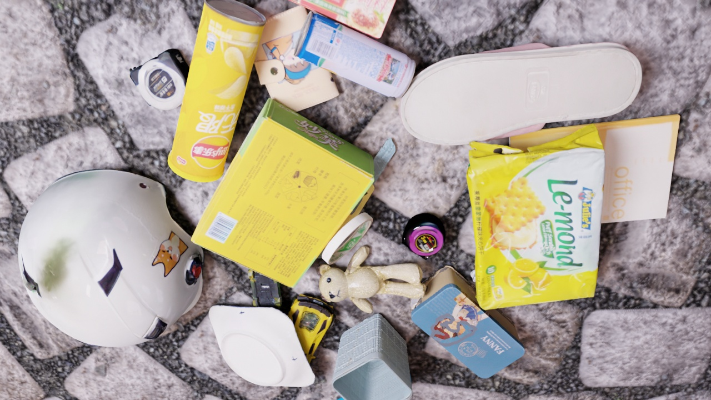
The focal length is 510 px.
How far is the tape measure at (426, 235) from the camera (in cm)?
70.5
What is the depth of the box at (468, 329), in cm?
75.6
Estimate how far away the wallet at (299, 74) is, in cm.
62.3
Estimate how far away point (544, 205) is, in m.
0.617
